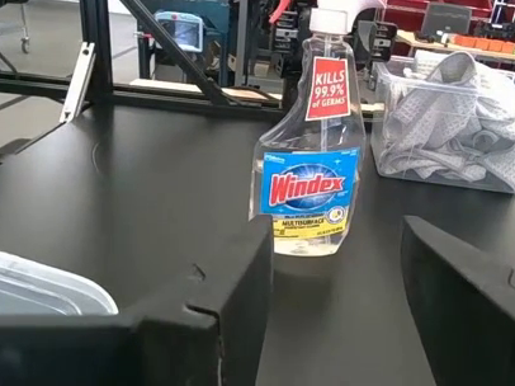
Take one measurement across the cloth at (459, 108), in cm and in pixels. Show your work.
True span ≈ 17.9 cm
Edges: (452, 179), (466, 54)
Apparent span = √((466 − 452)² + (179 − 54)²) = 126 px
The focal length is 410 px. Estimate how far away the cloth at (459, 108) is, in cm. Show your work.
Depth = focal length × true span / apparent span = 410 × 17.9 / 126 = 58.2 cm
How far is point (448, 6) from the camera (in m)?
4.000
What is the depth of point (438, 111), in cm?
54.9
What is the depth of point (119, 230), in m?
0.412
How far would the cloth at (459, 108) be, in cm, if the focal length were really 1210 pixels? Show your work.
Depth = focal length × true span / apparent span = 1210 × 17.9 / 126 = 171.9 cm
